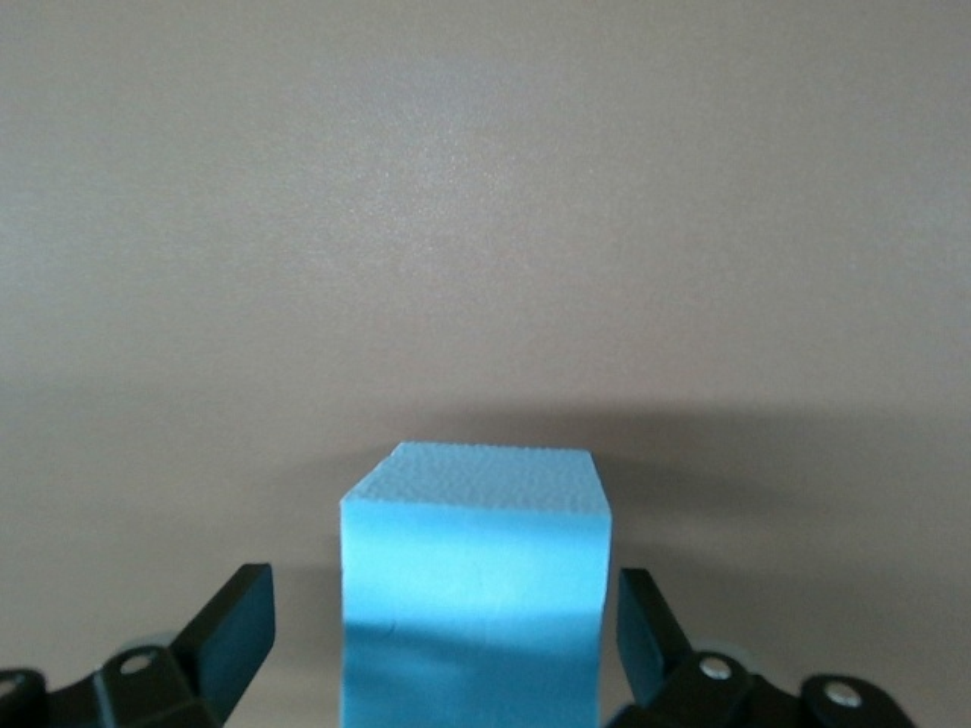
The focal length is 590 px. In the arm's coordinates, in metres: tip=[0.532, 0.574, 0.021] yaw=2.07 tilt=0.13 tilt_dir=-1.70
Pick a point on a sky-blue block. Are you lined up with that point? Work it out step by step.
Sky-blue block: at (477, 545)
Where the gripper would land: (450, 580)
Error right in the image ≈ 0.012 m
Error up in the image ≈ 0.022 m
Image right, in the arm's axes = (cos(yaw), sin(yaw)) = (cos(2.07), sin(2.07)) = (-0.479, 0.878)
Image up, in the arm's axes = (-sin(yaw), cos(yaw)) = (-0.878, -0.479)
Move = error right × image right + error up × image up = 0.012 × (-0.479, 0.878) + 0.022 × (-0.878, -0.479) = (-0.025, 0.000) m
Target = tip + move = (0.532, 0.574) + (-0.025, 0.000) = (0.507, 0.574) m
Distance to move = √((-0.025)² + 0.000²) = 0.025 m
Lined up (within 0.02 m)? 0.025 ≥ 0.02, so no
